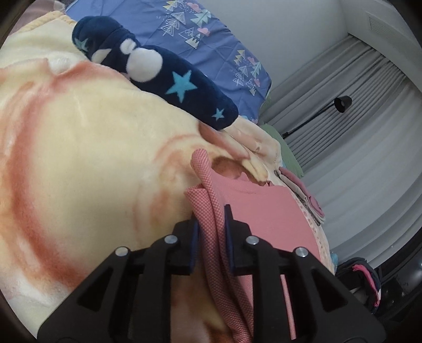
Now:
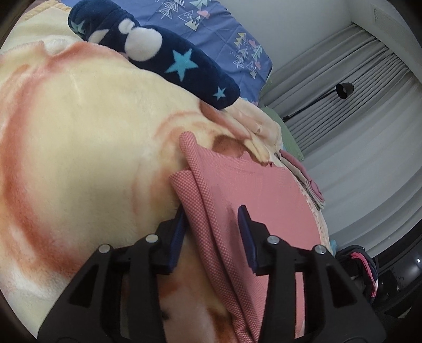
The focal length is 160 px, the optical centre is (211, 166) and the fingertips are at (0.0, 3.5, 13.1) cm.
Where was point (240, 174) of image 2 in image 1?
[239, 195]
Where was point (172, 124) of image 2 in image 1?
[171, 148]
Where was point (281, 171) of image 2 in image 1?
[280, 189]
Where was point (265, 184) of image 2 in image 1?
[264, 203]
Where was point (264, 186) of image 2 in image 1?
[261, 206]
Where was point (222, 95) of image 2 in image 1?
[221, 116]
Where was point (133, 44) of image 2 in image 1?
[134, 65]
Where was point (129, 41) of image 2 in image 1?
[130, 61]
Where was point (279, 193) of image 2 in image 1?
[277, 212]
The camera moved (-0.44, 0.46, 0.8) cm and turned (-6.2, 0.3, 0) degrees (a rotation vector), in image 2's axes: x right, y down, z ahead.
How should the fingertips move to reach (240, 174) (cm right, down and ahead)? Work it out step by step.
In image 1: (239, 195)
Lens distortion: small
Corrected for the turn = (239, 195) rotated by (6.2, -0.3, 0) degrees = (238, 177)
Shift in y = 177 − 174 = 3 px, too small to triangulate
Depth by eye ≈ 18.9 cm
Right of the camera = (x − centre x) × depth / focal length = (240 − 211) × 18.9 / 160 = 3.4 cm
Down from the camera = (y − centre y) × depth / focal length = (174 − 166) × 18.9 / 160 = 0.9 cm
Offset = (right, down, depth) − fingertips = (3.4, 0.9, 18.9) − (0.0, 3.5, 13.1) = (3.4, -2.6, 5.8) cm
Between the fingers? no
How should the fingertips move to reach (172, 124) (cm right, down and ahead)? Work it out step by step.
In image 1: (171, 148)
Lens distortion: small
Corrected for the turn = (171, 148) rotated by (6.2, -0.3, 0) degrees = (169, 130)
Shift in y = 130 − 124 = 6 px, too small to triangulate
Depth by eye ≈ 15.7 cm
Right of the camera ≈ -4.0 cm
Down from the camera ≈ -4.2 cm
Offset = (right, down, depth) − fingertips = (-4.0, -4.2, 15.7) − (0.0, 3.5, 13.1) = (-4.0, -7.7, 2.6) cm
Between the fingers? no
